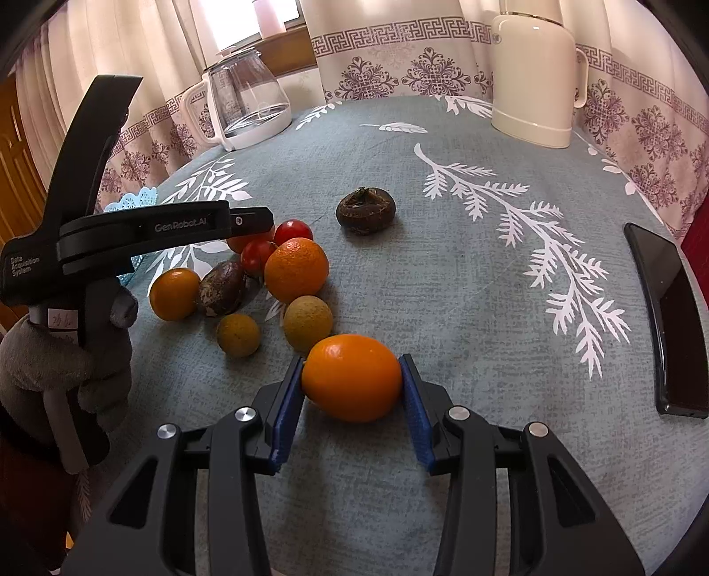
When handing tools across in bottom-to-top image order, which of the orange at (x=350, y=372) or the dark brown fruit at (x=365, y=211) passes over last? the dark brown fruit
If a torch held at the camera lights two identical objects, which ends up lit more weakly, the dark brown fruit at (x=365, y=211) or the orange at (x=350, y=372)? the dark brown fruit
